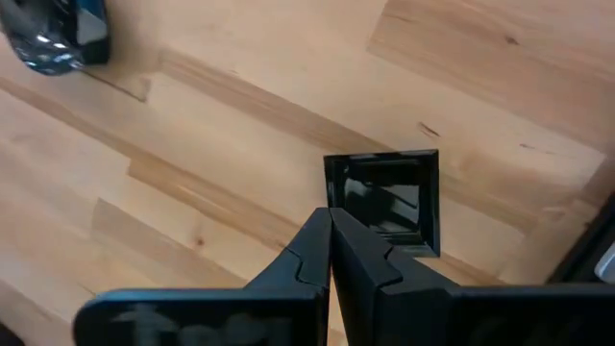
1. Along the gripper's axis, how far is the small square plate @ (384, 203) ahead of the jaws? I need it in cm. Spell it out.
Eight centimetres
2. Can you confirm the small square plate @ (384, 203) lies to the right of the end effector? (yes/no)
Yes
